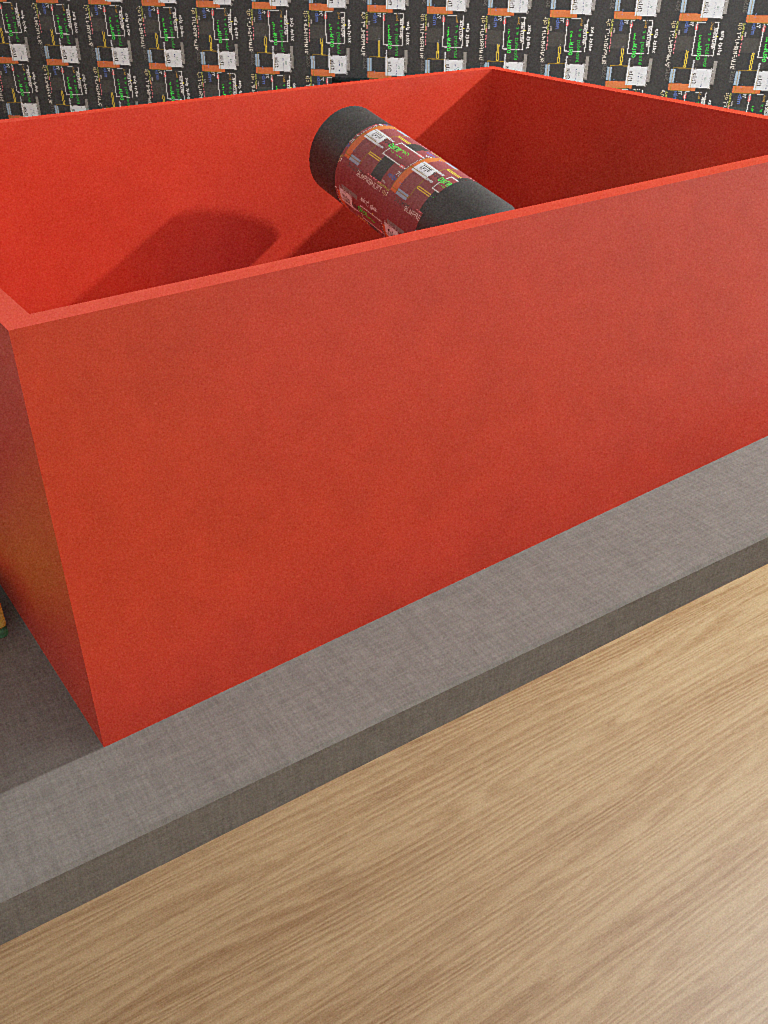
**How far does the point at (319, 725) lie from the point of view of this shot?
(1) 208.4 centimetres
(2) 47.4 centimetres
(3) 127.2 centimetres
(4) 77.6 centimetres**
2

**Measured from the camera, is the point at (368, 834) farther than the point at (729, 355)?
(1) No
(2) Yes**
2

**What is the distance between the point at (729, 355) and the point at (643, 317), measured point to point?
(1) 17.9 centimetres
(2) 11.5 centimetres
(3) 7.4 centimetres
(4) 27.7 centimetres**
2

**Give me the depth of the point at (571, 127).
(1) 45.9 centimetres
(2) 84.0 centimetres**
2

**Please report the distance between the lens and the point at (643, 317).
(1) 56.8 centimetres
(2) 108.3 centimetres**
1

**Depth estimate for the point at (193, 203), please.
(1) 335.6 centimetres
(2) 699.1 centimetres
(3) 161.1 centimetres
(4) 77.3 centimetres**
4

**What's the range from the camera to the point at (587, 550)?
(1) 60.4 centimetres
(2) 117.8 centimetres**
1

